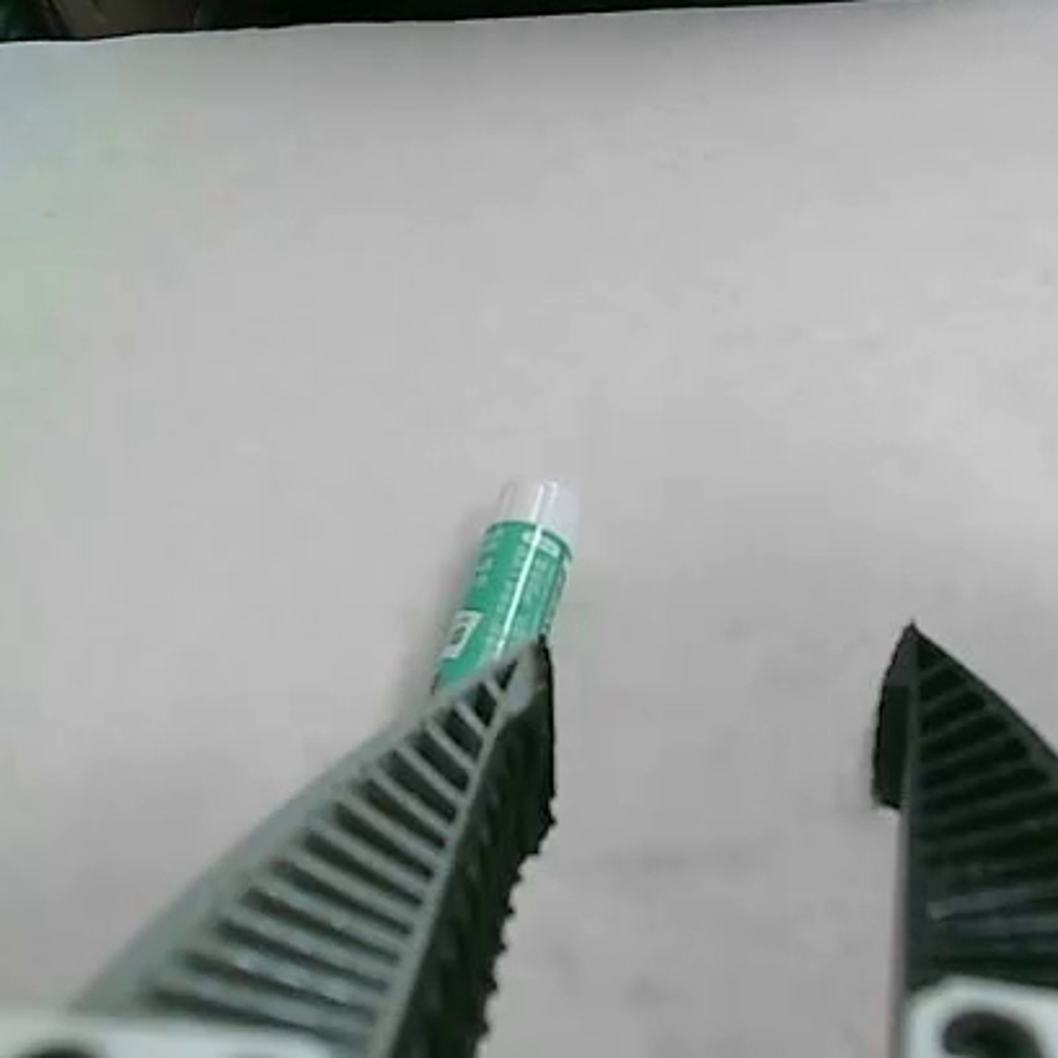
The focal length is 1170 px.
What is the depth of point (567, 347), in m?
0.301
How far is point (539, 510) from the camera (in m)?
0.255
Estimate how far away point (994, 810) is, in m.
0.104
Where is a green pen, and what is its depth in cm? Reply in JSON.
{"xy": [505, 588], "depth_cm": 23.8}
